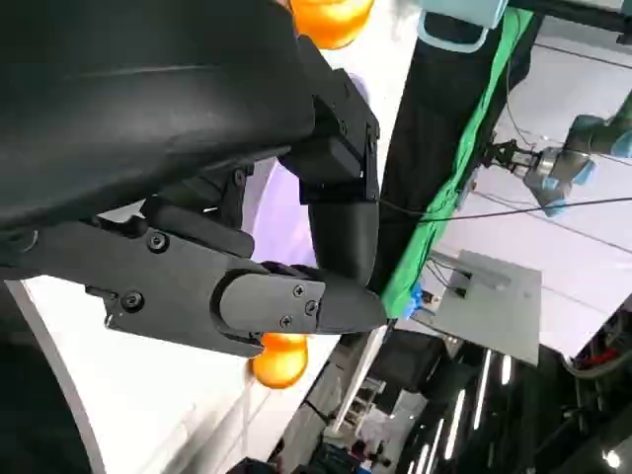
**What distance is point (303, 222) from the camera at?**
Approx. 393 millimetres

